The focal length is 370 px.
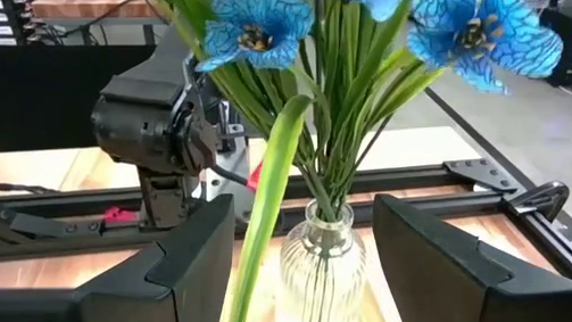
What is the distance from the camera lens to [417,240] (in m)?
0.081

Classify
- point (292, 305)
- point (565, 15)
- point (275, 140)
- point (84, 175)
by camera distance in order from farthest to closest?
1. point (565, 15)
2. point (84, 175)
3. point (292, 305)
4. point (275, 140)

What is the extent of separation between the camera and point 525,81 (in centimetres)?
283.6

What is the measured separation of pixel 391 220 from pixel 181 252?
2.04 inches

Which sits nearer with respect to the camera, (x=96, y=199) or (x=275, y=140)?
(x=275, y=140)

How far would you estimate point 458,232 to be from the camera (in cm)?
8.0

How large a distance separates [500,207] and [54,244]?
1.509 ft

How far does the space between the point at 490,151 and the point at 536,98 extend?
0.936 metres

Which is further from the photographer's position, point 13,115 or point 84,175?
point 13,115

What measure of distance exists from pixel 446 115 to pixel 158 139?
7.769 ft

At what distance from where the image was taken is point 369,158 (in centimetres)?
49.5

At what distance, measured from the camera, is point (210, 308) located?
8.1 centimetres

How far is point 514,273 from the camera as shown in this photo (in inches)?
2.49

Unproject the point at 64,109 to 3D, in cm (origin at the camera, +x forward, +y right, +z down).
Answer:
(122.9, -75.7, -17.5)

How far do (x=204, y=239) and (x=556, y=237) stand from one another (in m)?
0.418

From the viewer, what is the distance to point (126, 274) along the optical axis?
0.062m

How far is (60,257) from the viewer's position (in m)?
0.346

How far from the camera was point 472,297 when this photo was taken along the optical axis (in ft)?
0.209

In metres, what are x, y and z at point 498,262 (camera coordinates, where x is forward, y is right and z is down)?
(0.067, 0.038, 0.018)

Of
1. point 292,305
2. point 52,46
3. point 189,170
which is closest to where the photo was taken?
point 292,305

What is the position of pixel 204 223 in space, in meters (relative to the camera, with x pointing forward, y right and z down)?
(0.083, -0.019, 0.014)

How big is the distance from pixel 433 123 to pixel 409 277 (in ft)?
7.748

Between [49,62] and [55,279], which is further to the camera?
[49,62]
